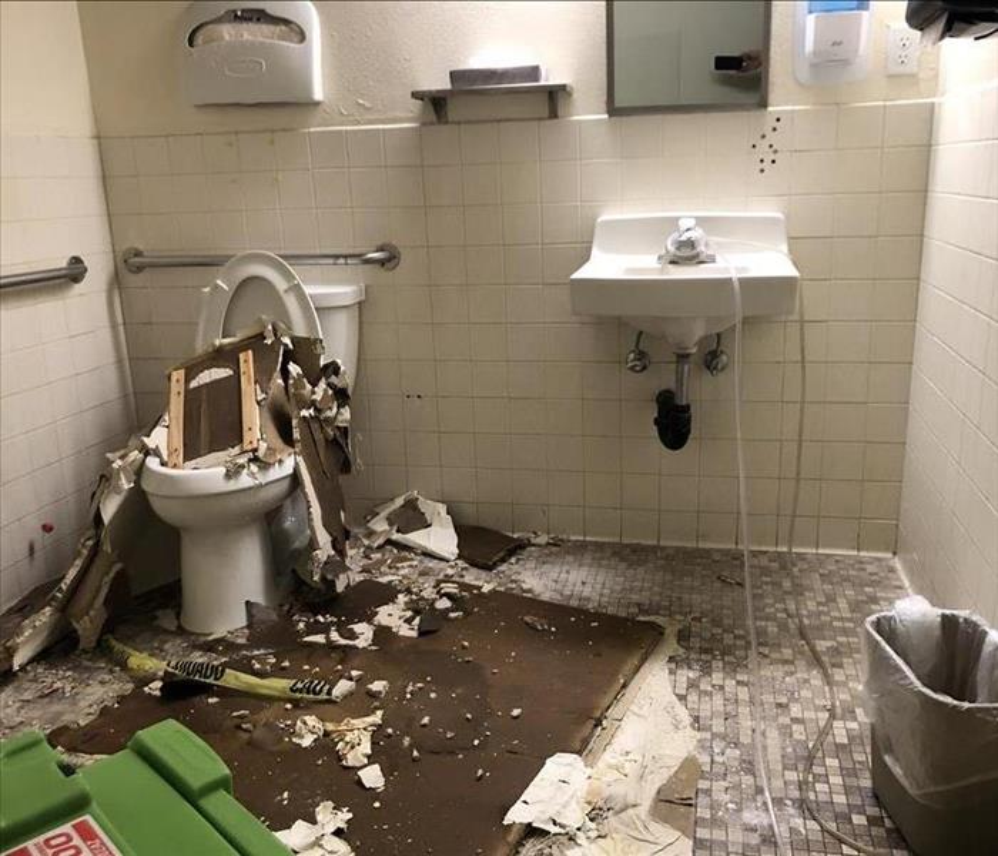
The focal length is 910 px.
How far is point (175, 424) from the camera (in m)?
2.32
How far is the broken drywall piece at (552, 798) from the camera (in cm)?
163.3
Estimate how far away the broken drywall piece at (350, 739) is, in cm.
184.0
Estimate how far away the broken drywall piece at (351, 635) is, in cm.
223.0
